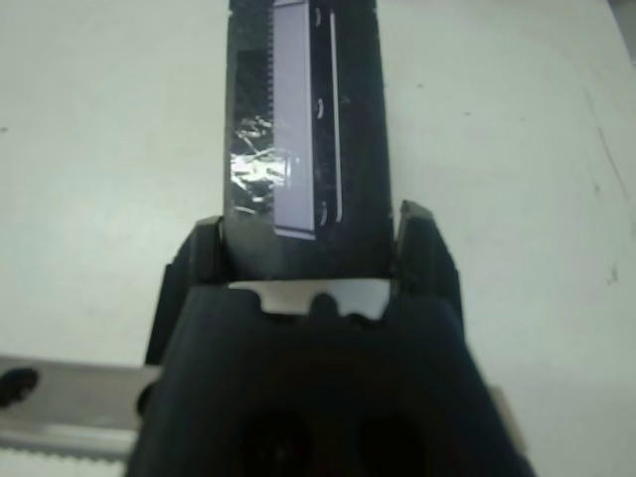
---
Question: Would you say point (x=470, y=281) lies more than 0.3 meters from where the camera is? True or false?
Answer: False.

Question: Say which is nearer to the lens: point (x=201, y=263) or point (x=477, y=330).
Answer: Point (x=201, y=263).

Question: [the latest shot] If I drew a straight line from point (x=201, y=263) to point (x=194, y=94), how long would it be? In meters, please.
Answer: 0.106 meters.

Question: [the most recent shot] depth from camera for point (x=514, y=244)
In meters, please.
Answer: 0.141 meters.

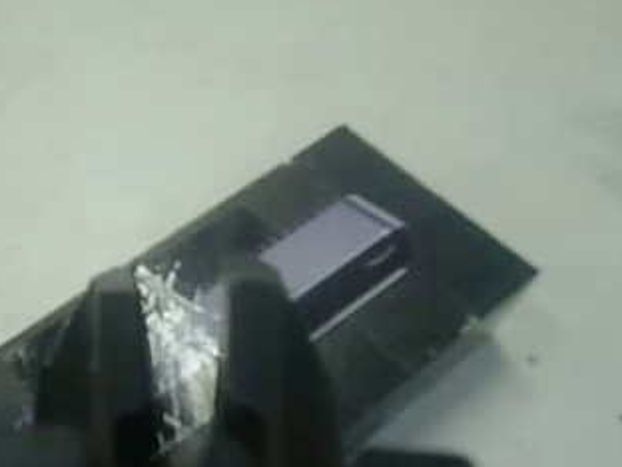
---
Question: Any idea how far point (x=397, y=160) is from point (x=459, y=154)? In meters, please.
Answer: 0.015 meters.

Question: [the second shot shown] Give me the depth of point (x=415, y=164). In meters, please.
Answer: 0.154 meters.

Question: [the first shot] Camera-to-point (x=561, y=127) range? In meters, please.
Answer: 0.168 meters.

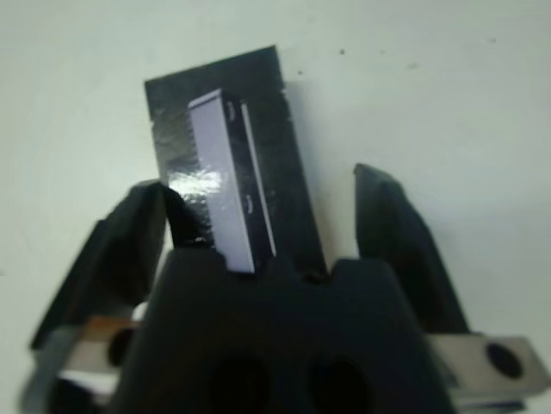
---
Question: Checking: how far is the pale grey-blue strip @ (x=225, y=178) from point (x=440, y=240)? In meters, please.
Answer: 0.085 meters.

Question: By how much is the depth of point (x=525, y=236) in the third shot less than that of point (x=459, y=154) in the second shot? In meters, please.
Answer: 0.064 meters.

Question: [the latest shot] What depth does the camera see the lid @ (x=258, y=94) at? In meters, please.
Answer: 0.086 meters.

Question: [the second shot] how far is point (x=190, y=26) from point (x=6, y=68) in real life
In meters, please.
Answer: 0.053 meters.

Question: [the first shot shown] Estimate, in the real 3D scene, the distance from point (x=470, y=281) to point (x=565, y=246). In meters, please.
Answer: 0.058 meters.

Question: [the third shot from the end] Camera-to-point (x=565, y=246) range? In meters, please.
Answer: 0.144 meters.

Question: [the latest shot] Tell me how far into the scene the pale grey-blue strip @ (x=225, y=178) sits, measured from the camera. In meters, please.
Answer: 0.082 meters.

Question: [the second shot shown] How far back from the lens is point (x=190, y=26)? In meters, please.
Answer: 0.177 meters.

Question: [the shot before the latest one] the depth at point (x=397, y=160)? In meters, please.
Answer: 0.154 meters.

